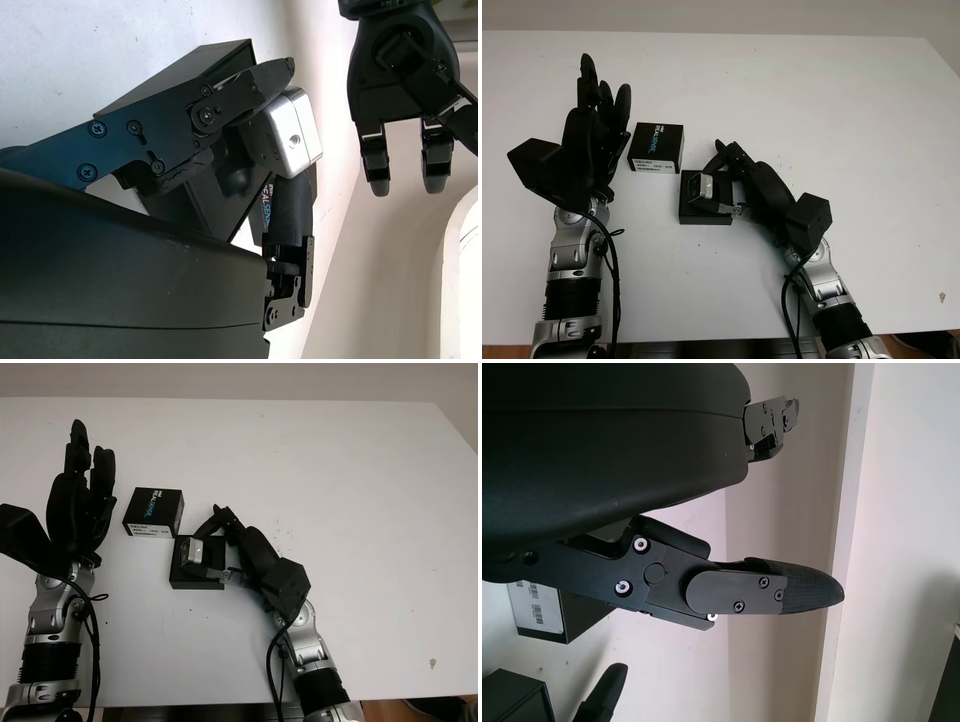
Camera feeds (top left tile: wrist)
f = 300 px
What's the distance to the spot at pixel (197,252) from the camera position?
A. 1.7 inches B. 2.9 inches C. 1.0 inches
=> B. 2.9 inches
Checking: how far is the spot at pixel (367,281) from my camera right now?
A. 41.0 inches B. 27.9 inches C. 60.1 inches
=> B. 27.9 inches
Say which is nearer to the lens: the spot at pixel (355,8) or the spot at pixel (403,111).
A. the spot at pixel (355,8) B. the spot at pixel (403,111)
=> A. the spot at pixel (355,8)
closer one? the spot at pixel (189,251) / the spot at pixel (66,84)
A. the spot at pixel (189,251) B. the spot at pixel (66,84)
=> A. the spot at pixel (189,251)
